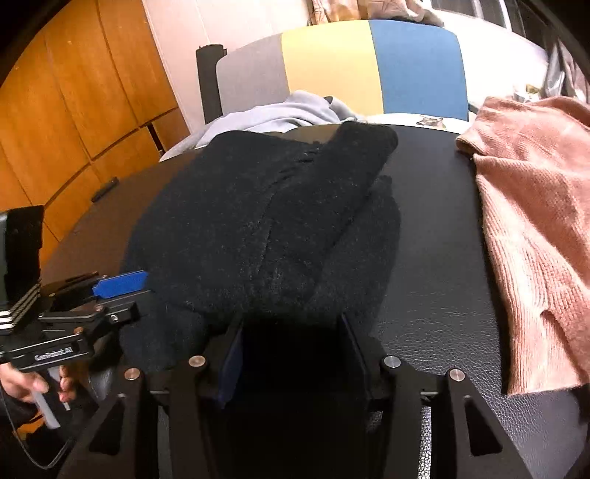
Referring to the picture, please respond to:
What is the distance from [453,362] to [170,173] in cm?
60.0

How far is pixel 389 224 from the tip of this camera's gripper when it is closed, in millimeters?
116

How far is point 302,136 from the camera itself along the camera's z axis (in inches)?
15.19

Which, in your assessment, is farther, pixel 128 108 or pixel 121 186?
pixel 128 108

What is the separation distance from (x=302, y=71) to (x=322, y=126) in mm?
575

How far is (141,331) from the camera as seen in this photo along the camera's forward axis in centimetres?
13.8

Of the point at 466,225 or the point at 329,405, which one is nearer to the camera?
the point at 329,405

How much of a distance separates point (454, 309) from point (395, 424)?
0.380ft

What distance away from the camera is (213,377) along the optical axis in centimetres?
6.6

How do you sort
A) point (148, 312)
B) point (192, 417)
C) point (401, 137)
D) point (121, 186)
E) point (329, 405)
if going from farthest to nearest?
point (121, 186), point (401, 137), point (148, 312), point (329, 405), point (192, 417)

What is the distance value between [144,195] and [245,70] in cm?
82.5

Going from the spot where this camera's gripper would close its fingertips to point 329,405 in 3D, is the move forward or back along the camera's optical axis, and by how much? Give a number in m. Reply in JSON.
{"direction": "back", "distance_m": 0.022}

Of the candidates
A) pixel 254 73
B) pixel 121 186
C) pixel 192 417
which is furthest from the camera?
pixel 254 73

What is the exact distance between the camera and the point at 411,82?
1.945ft

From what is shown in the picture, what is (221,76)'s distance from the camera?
82.2cm

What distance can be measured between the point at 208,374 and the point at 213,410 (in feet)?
0.046

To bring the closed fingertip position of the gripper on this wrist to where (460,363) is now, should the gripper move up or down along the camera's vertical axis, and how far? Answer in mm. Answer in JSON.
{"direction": "down", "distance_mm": 27}

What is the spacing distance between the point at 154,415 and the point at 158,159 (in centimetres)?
150.2

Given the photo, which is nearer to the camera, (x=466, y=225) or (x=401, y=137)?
(x=466, y=225)

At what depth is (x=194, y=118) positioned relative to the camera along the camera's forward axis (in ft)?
4.209

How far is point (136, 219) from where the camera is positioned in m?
0.341

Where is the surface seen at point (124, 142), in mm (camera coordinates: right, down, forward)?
(-956, -664, 893)

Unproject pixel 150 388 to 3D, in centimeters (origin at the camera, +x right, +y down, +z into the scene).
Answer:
(-5.0, 4.5, 5.8)

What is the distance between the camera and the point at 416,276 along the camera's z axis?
0.491 ft

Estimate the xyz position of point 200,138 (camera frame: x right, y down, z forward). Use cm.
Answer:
(-40.6, -52.6, 82.9)

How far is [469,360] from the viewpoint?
0.099 m

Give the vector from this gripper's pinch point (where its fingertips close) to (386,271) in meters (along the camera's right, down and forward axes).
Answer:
(0.066, -0.028, 0.027)
